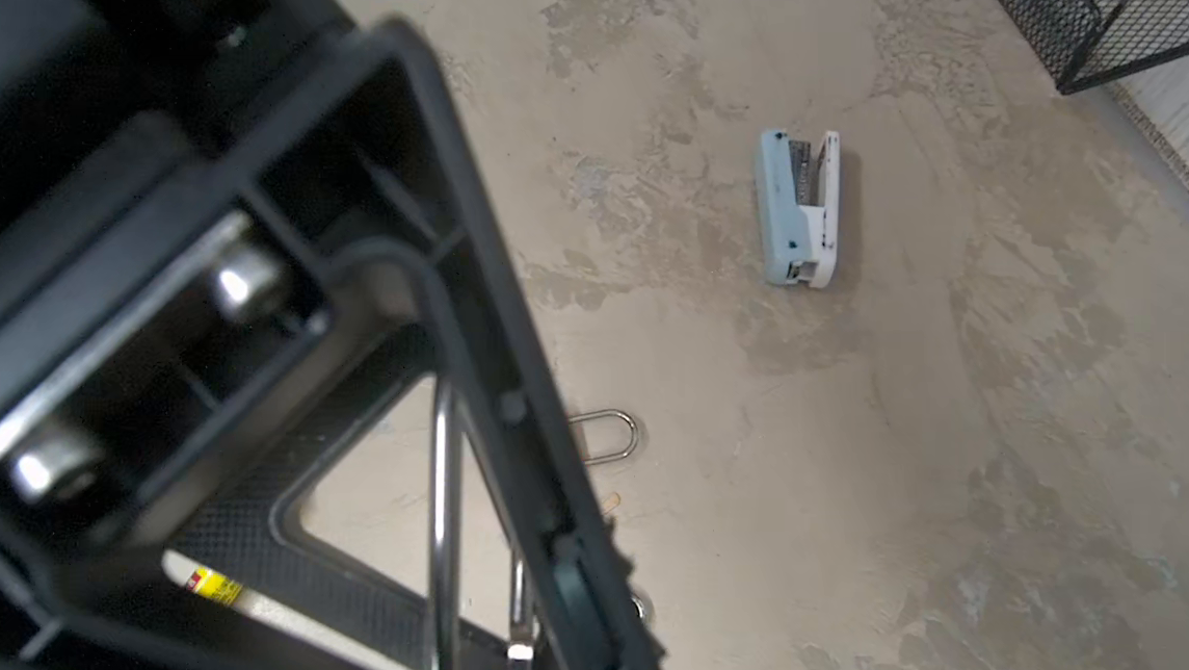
### Tell me the width of the stapler in the real world. Answer in centimetres. Leave out the unit.
4.8

### Estimate the actual length of the stapler. Answer in centimetres. Leave out the unit.
9.4

### Depth of the stapler from the viewer in centimetres? Leave out the unit.
45.2

